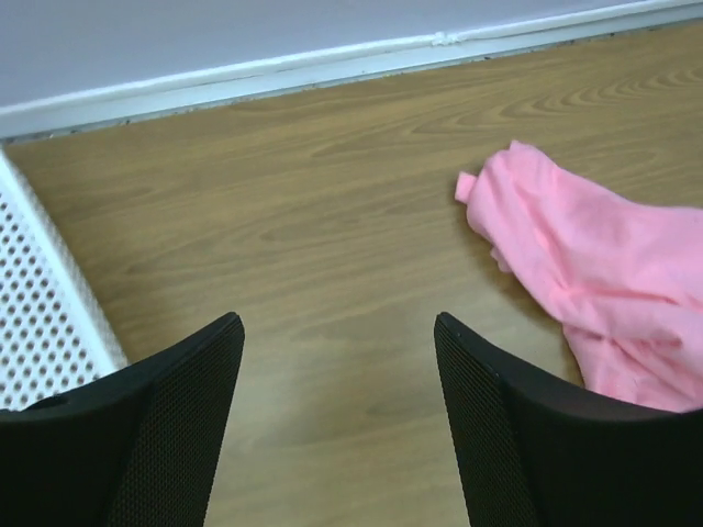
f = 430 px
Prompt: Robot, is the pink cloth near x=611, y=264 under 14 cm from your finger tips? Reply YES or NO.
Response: NO

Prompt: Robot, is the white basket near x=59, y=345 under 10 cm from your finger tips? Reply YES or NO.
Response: NO

